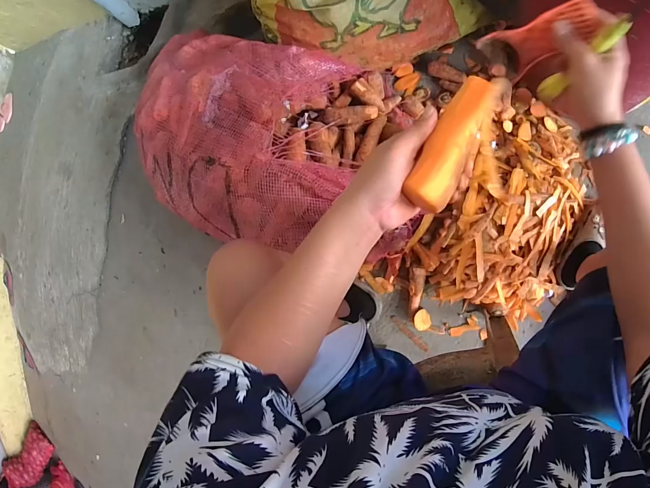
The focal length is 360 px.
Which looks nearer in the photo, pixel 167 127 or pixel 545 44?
pixel 545 44

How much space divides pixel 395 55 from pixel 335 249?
566 mm

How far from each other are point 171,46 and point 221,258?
0.680m

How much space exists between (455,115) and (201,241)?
0.874m

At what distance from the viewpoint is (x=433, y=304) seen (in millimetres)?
768

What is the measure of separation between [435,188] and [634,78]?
0.477 m

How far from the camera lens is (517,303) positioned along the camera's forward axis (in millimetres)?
692

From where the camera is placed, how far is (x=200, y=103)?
0.665 meters

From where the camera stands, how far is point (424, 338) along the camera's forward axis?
780 mm

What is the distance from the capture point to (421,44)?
26.30 inches

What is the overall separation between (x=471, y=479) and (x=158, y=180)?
0.777m

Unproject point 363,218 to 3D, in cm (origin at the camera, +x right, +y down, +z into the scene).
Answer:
(3.2, -2.1, 30.3)

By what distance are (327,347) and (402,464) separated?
197 millimetres

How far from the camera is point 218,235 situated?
747 millimetres

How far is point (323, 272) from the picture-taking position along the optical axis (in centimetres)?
30.9

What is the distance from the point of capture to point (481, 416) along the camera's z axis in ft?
0.801

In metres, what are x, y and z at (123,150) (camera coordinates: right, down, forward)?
(-0.739, -0.309, 1.123)

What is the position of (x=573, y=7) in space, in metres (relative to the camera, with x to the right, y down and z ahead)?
(0.214, -0.219, 0.218)

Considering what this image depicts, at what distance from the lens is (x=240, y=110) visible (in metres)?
0.656
